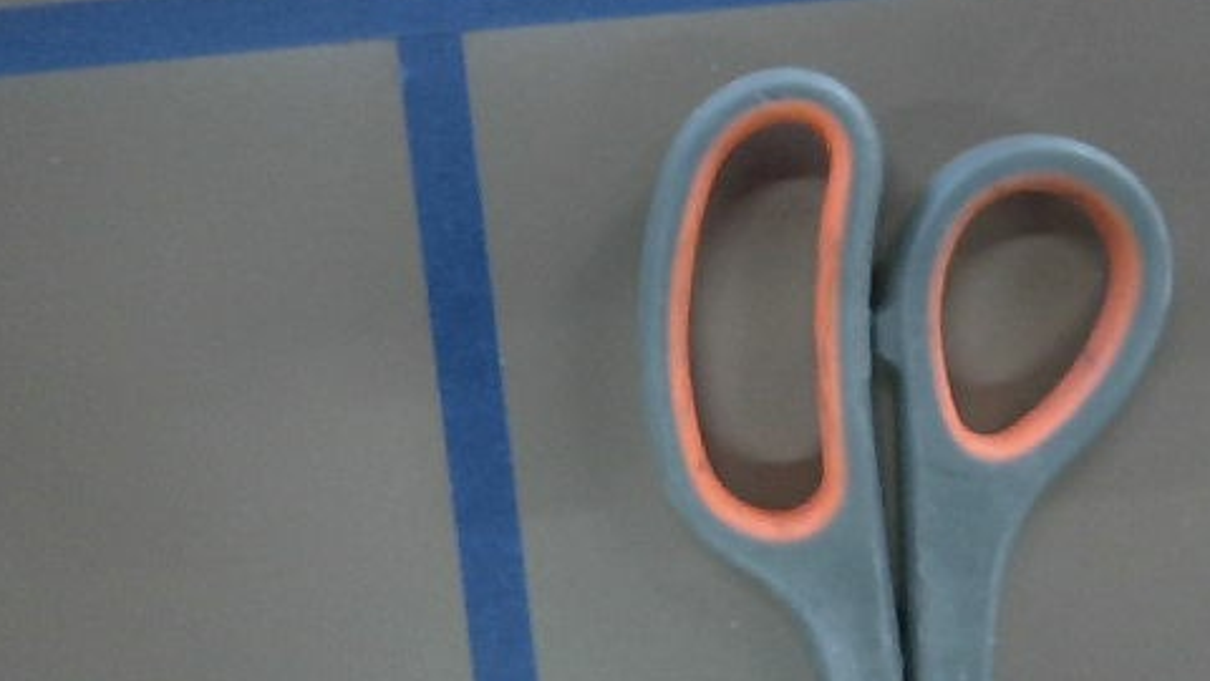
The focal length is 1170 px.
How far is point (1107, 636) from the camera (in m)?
0.188
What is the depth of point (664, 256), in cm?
18.1
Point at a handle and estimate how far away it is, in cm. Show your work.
Pixel: (815, 551)
Endpoints: (650, 422), (871, 413)
Apparent size = sqrt((871 - 650)**2 + (422 - 413)**2) = 221 px
Physical size ~ 3.4 cm
Depth = focal length * physical size / apparent size = 1170 * 3.4 / 221 = 18.0 cm
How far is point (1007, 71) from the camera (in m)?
0.181
